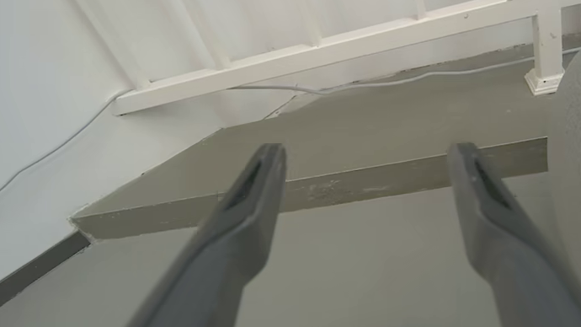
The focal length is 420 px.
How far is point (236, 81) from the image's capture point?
80.9 cm

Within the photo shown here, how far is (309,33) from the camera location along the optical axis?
28.14 inches

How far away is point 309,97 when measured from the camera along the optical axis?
3.280 ft

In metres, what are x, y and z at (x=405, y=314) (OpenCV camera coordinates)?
(0.155, 0.204, 0.561)

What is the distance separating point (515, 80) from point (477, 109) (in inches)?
4.34

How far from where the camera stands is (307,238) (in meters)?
0.743

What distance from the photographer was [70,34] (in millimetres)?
831

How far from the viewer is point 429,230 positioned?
642 mm

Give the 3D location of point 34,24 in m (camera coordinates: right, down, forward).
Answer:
(-0.472, -0.259, 0.798)

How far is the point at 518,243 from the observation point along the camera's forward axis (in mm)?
72

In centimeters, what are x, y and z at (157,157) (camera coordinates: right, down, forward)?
(-30.6, -1.7, 101.2)

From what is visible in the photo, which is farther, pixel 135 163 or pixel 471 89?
pixel 135 163

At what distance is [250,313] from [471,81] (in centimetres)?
58.0

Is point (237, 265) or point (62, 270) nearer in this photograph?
point (237, 265)

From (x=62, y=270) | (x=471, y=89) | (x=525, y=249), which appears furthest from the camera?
(x=62, y=270)

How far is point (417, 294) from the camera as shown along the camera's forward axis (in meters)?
0.572

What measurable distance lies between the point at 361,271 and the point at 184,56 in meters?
0.619

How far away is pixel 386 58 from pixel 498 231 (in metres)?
0.912

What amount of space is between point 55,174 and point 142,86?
0.256m

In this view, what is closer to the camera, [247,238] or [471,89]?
[247,238]

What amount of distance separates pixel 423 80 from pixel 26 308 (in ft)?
3.065

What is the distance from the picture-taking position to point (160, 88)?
0.864 metres

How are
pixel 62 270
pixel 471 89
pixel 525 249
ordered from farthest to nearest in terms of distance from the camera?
pixel 62 270 → pixel 471 89 → pixel 525 249
